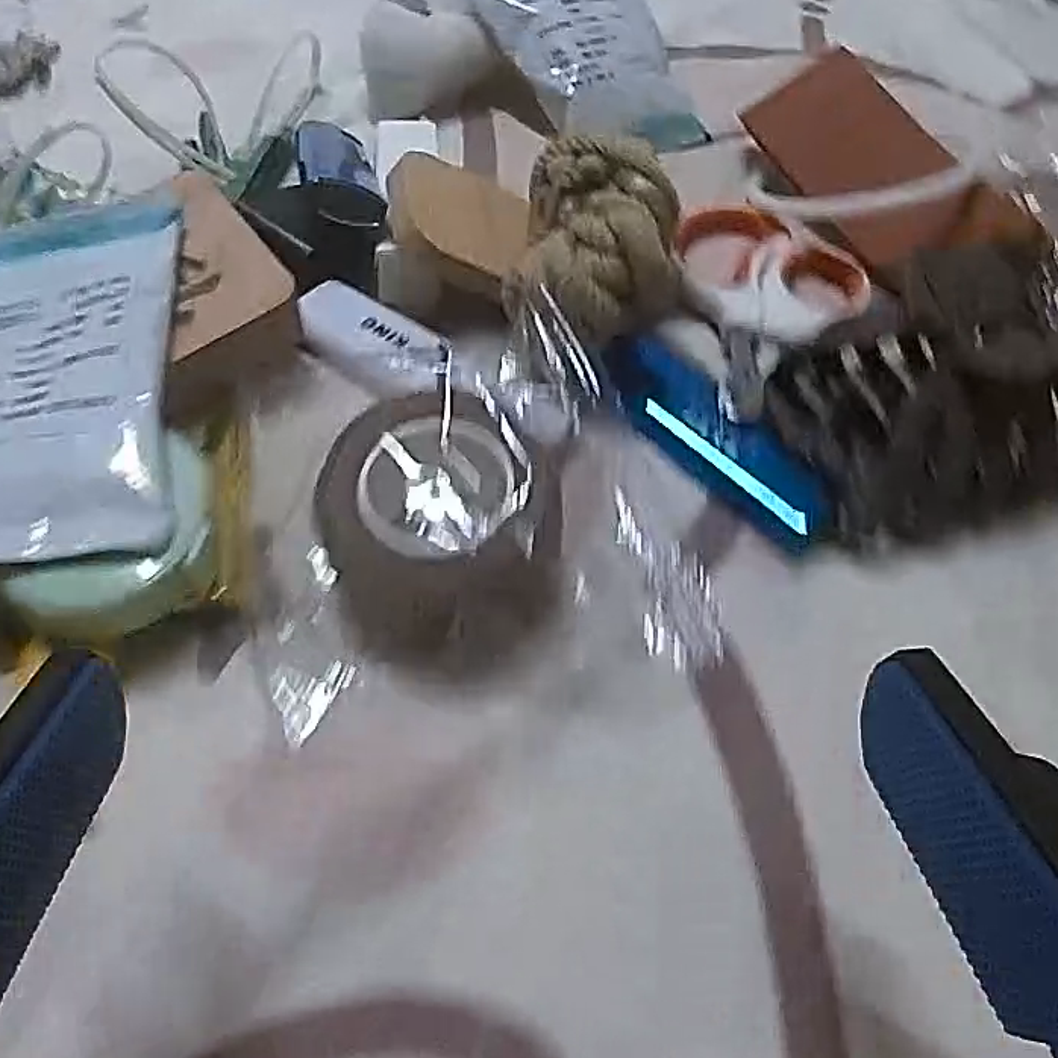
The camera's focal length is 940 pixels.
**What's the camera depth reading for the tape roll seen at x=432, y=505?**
around 17.0 centimetres

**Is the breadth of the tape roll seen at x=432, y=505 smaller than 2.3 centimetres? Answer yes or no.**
no

